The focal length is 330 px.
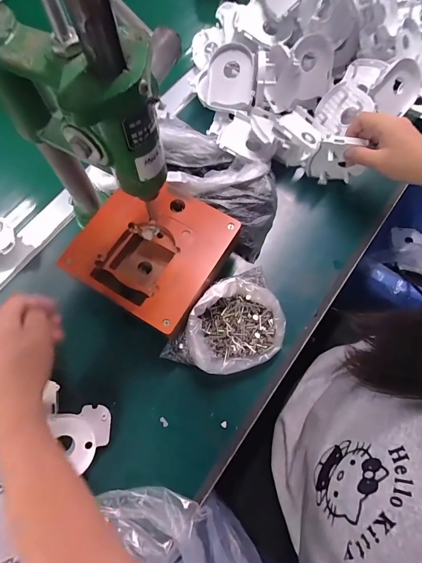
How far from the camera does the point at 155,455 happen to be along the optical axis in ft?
1.19

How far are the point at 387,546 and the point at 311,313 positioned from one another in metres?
0.25

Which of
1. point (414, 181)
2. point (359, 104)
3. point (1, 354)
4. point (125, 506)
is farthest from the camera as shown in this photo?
point (359, 104)

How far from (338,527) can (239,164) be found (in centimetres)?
39.9

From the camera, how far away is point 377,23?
0.46 m

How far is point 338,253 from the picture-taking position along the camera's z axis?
0.45 metres

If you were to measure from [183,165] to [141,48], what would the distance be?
275mm

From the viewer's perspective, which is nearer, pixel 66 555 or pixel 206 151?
pixel 66 555

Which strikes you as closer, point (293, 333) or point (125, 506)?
point (125, 506)

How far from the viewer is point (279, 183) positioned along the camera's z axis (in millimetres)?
514

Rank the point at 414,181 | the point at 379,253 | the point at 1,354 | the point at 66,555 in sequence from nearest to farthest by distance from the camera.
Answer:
the point at 66,555, the point at 1,354, the point at 414,181, the point at 379,253

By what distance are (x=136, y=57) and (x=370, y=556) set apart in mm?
335

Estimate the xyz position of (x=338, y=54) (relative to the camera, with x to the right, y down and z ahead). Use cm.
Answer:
(18.5, -33.0, 48.5)

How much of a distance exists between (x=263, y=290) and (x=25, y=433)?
0.26 m

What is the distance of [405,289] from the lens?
577mm

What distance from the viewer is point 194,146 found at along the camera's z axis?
0.47m

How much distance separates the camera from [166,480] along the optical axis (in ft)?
1.16

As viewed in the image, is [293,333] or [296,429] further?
[296,429]

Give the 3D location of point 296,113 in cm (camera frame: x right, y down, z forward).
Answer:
(12.3, -24.2, 47.9)

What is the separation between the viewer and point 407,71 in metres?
0.45

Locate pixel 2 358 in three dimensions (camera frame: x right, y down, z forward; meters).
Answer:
(-0.166, 0.061, 0.265)

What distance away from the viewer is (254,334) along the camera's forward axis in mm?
383

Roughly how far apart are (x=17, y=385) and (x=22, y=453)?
0.161 feet
